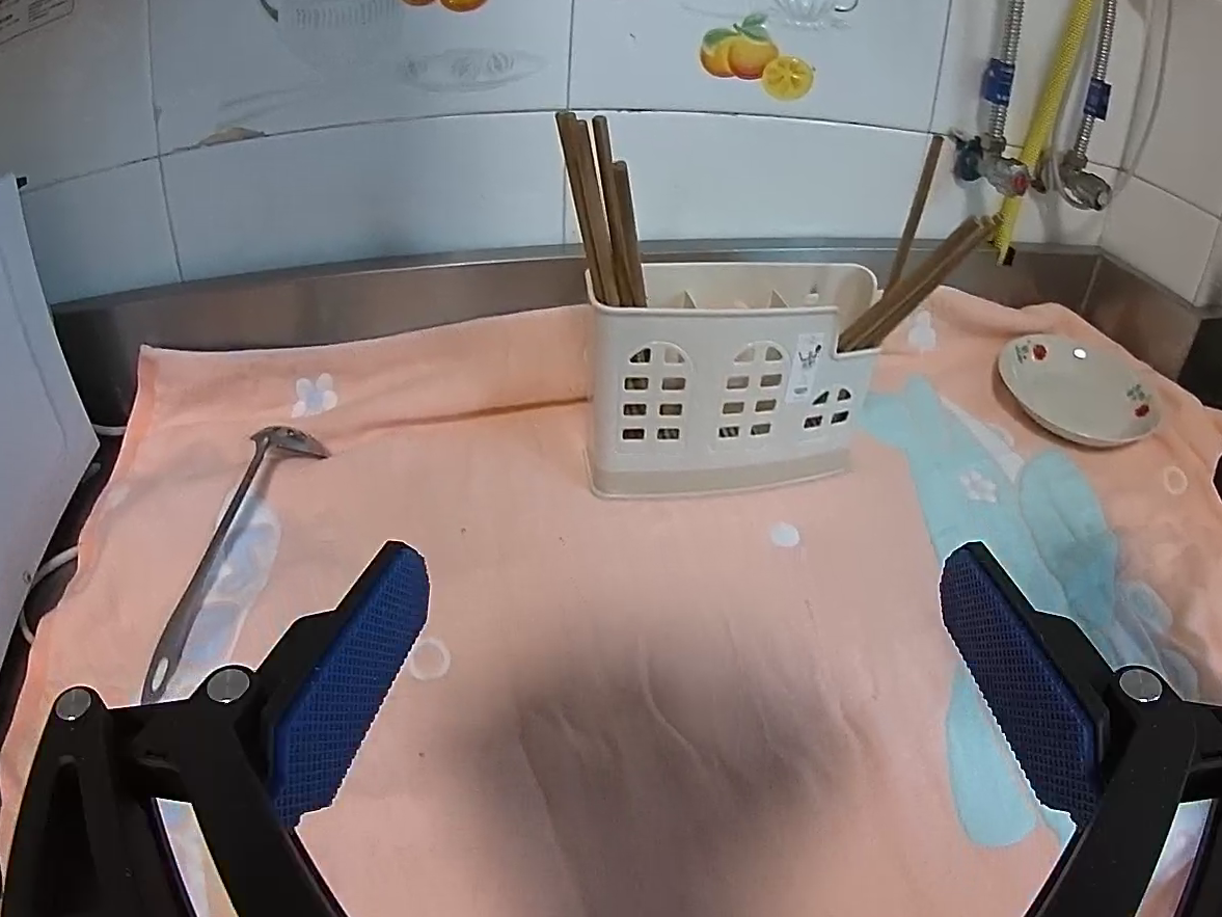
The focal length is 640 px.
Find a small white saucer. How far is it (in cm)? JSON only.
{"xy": [1082, 386], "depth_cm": 57.9}
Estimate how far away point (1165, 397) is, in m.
0.52
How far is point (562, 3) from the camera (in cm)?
39.8
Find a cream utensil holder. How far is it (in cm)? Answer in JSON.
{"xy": [728, 381], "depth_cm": 39.1}
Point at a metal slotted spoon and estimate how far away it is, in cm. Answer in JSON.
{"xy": [208, 561], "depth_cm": 30.0}
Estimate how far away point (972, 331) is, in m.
0.62
